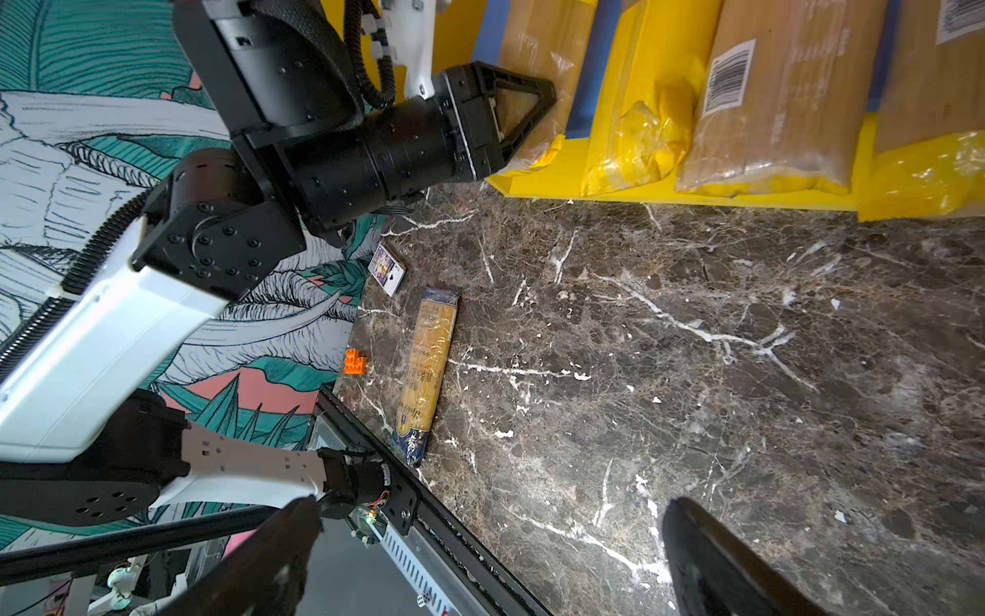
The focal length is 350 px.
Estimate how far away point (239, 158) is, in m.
0.222
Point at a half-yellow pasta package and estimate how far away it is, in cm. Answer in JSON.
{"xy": [665, 31], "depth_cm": 23.3}
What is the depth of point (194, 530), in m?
0.681
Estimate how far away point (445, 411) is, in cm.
55.0
